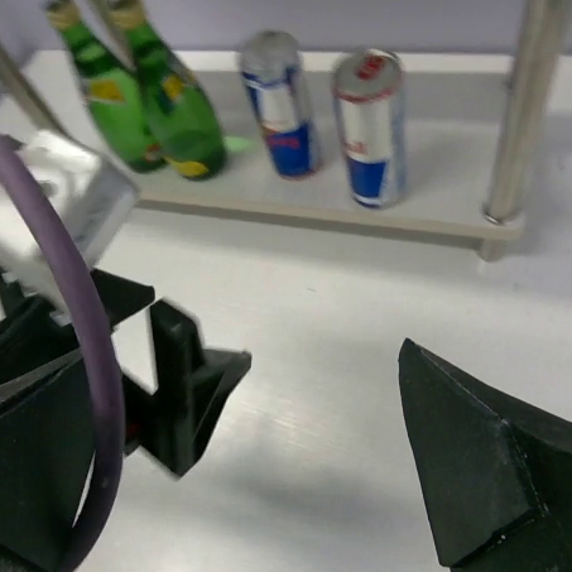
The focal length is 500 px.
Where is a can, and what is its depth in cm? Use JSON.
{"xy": [270, 67], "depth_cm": 39.6}
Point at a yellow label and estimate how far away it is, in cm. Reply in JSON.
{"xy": [102, 90], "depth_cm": 47.3}
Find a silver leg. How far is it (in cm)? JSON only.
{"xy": [520, 111], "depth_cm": 32.9}
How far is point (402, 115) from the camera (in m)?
0.391
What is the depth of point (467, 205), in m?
0.442
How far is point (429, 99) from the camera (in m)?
0.516
